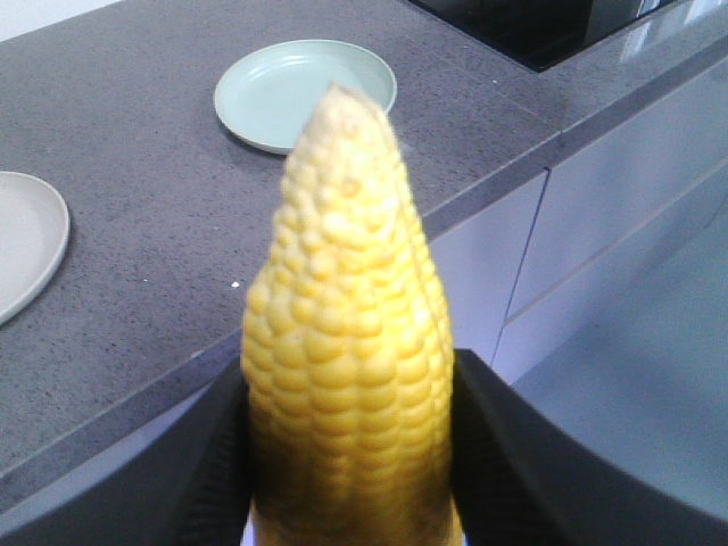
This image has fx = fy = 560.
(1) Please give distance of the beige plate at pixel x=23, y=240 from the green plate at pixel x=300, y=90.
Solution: roughly 32.3 cm
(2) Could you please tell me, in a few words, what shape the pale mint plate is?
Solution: Round and flat
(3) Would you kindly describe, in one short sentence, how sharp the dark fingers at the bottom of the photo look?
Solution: The dark fingers look blurry and out of focus.
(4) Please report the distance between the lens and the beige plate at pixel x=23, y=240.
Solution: roughly 50.4 cm
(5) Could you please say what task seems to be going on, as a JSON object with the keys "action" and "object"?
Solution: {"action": "holding with the gripper", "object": "yellow corn cob"}
